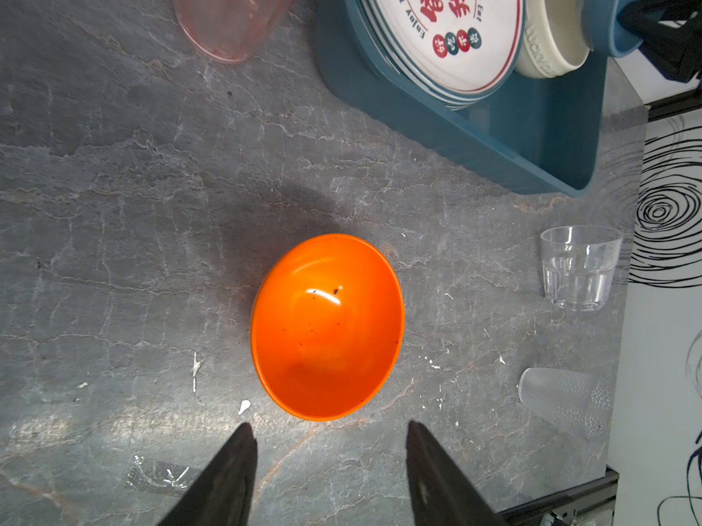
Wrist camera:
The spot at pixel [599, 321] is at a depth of 56.5 centimeters.
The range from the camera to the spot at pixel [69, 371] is 15.7 centimeters.
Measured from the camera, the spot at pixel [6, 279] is 14.2 centimeters away.
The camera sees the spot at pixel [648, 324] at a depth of 63.7 centimeters.
